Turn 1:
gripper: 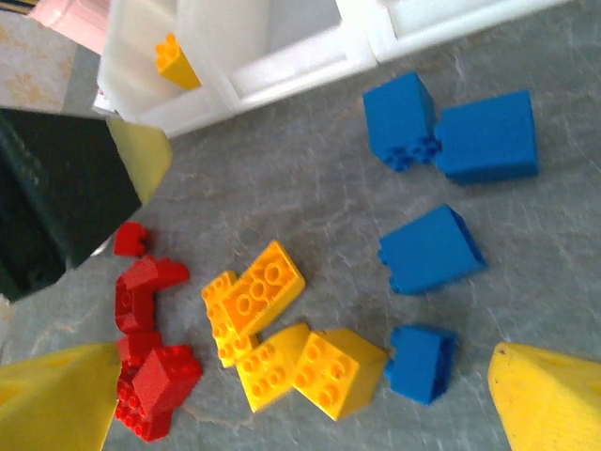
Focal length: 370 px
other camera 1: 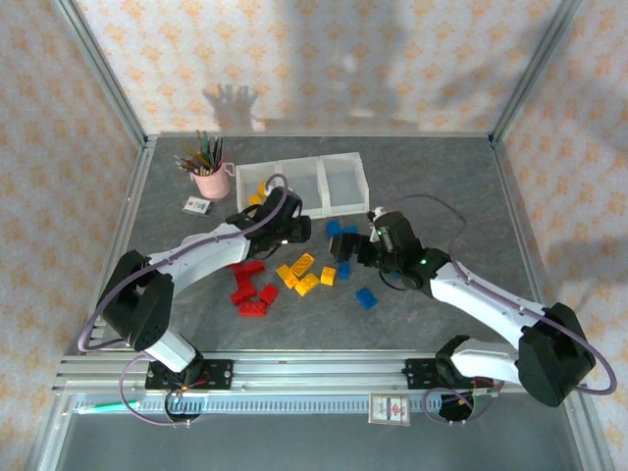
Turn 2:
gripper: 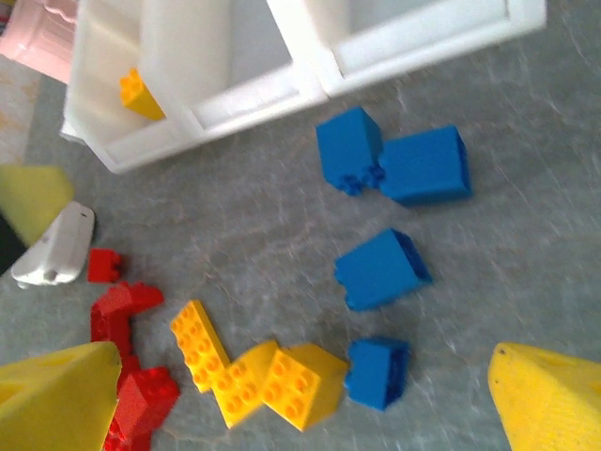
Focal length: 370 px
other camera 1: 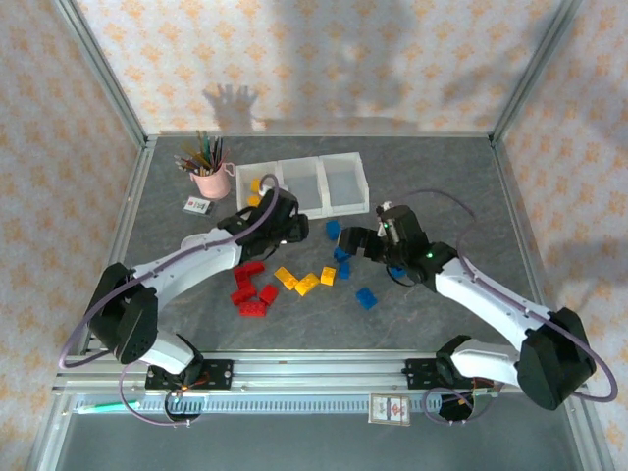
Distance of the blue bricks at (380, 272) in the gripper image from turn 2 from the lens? 19.3 cm
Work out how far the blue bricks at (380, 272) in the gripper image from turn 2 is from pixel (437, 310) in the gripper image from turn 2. 4.3 cm
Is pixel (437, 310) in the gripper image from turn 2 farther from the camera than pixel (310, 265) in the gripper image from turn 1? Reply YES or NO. NO
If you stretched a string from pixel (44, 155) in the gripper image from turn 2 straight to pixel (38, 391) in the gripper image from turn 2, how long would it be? 58.1 cm
